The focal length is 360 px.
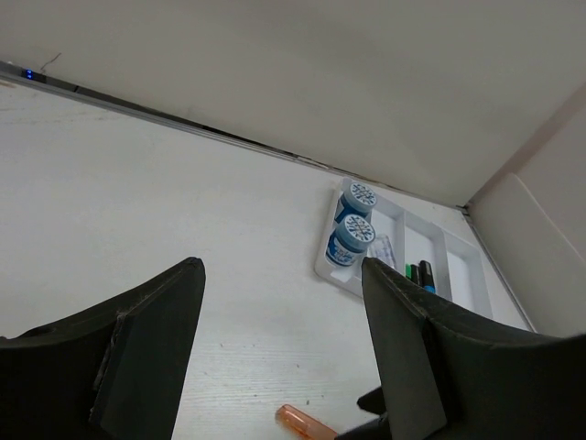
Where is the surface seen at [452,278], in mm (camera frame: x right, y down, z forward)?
(335, 113, 760)

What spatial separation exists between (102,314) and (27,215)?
466 mm

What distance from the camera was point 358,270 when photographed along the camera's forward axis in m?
0.64

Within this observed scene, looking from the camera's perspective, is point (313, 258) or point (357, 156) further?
point (357, 156)

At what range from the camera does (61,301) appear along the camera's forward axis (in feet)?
1.32

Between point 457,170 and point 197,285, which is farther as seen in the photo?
point 457,170

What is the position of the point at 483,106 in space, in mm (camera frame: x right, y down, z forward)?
(424, -266, 799)

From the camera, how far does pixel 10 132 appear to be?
0.52 m

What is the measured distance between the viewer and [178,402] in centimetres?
11.6

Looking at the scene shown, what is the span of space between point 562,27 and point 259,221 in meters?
0.69

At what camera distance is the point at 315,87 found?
703 mm

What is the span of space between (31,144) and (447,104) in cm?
77.7

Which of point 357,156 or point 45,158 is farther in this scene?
point 357,156

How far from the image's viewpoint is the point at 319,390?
466mm

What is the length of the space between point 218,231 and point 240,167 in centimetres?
17.6

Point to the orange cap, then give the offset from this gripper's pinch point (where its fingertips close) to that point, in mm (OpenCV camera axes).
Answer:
[302,423], offset (14, 217, 270)

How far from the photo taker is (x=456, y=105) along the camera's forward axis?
78.5cm

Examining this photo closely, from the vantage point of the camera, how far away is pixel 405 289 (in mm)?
103
